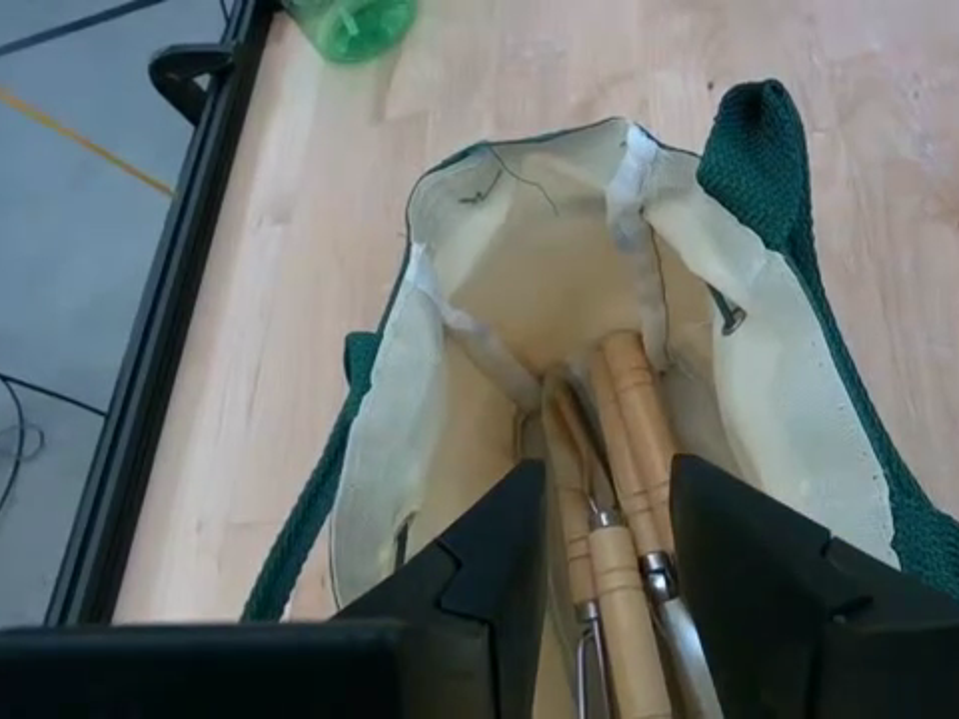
Gripper aimed at the green bag handle at pixel (x=752, y=170), within 3 cm? Answer yes or no.
No

Gripper aimed at the wooden handle at pixel (x=620, y=590), within 5 cm? Answer yes or no.
No

Depth reading at the wooden handle at pixel (x=620, y=590), in cm? Roughly is fine.
Roughly 24 cm from the viewpoint.

How much more must the gripper move forward for its fingers to be level with the green bag handle at pixel (x=752, y=170), in cm? Roughly is fine.
It's 7 cm.

